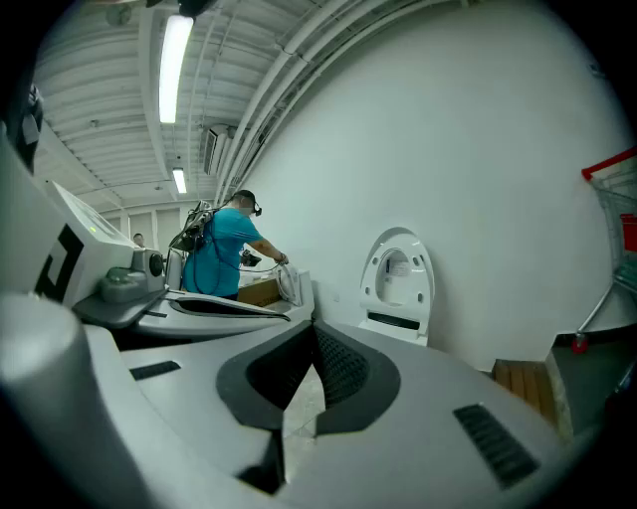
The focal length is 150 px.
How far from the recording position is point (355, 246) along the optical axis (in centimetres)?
114.5

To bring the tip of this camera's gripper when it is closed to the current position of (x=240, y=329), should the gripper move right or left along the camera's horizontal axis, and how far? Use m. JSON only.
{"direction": "left", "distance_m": 0.038}

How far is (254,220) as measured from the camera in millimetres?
2956

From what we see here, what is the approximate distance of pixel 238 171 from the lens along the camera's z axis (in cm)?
292.7

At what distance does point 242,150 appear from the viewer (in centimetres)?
208.9

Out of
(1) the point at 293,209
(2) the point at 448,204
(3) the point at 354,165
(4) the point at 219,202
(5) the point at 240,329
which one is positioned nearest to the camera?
(5) the point at 240,329

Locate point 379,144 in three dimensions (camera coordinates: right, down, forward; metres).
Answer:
(0.439, -0.721, 0.879)

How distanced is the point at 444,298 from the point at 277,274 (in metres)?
1.678

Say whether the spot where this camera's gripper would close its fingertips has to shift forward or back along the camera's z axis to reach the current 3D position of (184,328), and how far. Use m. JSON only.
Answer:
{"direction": "back", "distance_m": 0.050}

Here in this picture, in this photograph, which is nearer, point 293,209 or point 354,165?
point 354,165

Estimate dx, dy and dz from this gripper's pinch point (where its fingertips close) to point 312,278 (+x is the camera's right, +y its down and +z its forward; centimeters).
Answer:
(-4.2, 28.4, 153.3)

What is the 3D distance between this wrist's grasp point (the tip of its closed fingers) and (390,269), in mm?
889

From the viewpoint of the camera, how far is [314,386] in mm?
870

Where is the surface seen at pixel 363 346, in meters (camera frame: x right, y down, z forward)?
(0.025, 0.052, 0.070)

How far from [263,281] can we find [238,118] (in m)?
2.425

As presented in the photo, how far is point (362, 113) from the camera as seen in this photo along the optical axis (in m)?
0.926

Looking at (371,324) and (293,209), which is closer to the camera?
(371,324)

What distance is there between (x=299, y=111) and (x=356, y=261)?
1.966m

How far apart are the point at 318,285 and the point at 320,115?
1.804 metres

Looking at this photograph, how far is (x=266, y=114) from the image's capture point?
146.2cm

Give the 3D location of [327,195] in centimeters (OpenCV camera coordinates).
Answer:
(10.5, -48.3, 132.2)

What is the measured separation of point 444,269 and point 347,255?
2.308 ft

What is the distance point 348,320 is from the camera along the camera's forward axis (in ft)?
4.282

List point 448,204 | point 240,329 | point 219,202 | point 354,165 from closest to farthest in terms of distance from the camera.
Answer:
point 240,329
point 448,204
point 354,165
point 219,202

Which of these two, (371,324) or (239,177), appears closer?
(371,324)

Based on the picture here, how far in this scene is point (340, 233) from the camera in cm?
125.0

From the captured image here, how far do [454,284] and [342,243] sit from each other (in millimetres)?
841
